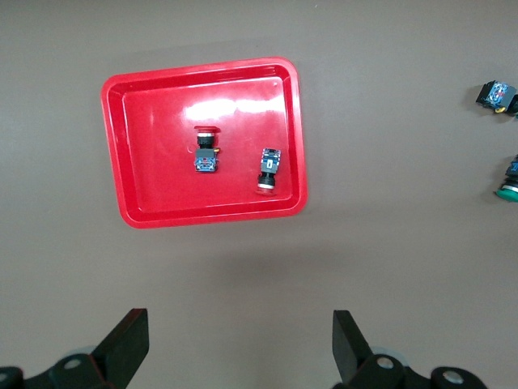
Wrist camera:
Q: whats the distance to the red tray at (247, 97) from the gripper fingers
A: Roughly 44.6 cm.
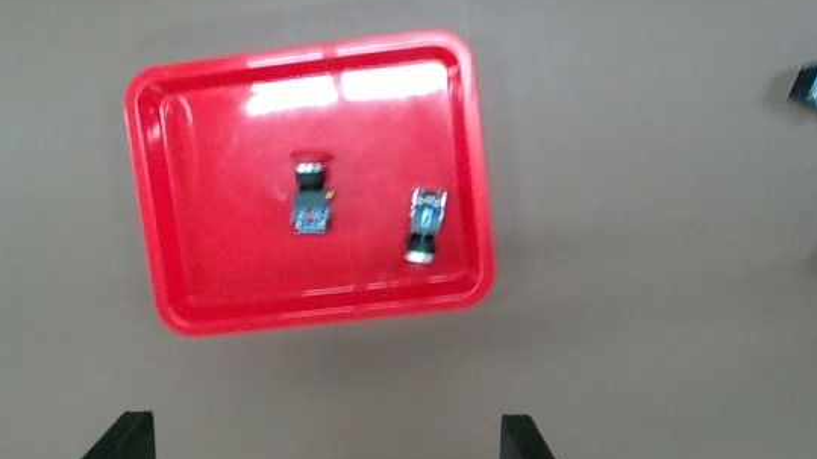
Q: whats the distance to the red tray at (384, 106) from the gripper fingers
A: Roughly 44.1 cm.
